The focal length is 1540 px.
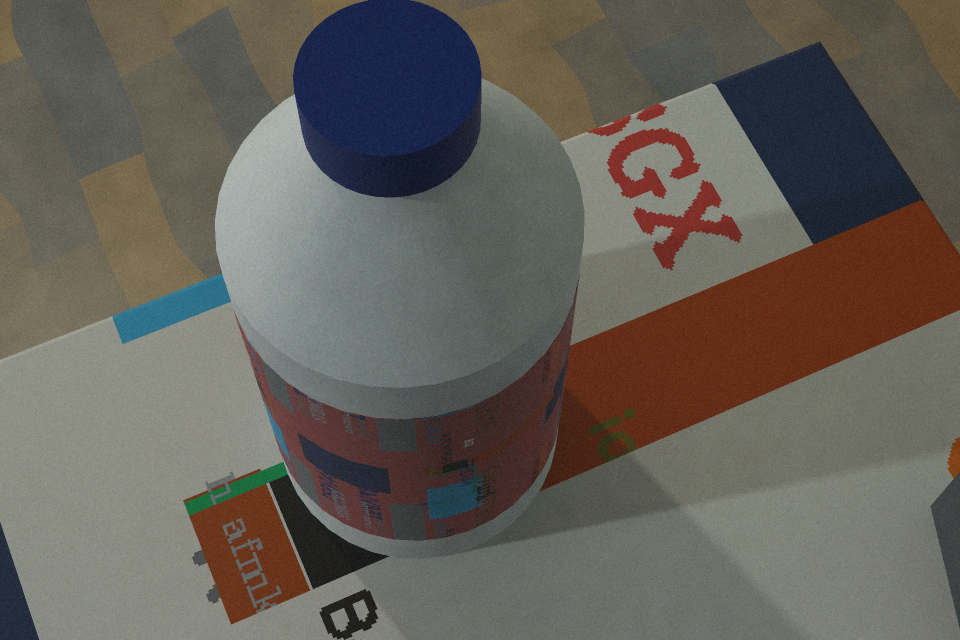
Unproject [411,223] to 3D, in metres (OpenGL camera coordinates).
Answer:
(-0.011, 0.016, -0.257)

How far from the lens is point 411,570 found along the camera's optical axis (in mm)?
368

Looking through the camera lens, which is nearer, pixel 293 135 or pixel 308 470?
pixel 293 135

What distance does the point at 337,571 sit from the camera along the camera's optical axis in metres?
0.368

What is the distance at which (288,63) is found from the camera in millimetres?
1259

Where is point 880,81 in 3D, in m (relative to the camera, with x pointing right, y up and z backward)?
(0.325, 0.194, -1.254)

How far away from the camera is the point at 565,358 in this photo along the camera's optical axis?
320mm

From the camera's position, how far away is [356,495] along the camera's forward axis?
33.3 centimetres

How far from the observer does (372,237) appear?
10.19 inches

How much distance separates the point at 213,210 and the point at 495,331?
0.956m

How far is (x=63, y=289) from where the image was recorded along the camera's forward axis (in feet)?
3.843

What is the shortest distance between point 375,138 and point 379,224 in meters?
0.021

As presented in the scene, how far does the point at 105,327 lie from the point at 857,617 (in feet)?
0.655

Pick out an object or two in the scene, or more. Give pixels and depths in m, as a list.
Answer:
- bottle (405, 282): 0.263 m

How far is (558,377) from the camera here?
1.051 feet

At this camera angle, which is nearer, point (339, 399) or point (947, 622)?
point (339, 399)

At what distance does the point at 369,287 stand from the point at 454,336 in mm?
18

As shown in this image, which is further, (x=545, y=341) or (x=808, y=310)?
(x=808, y=310)
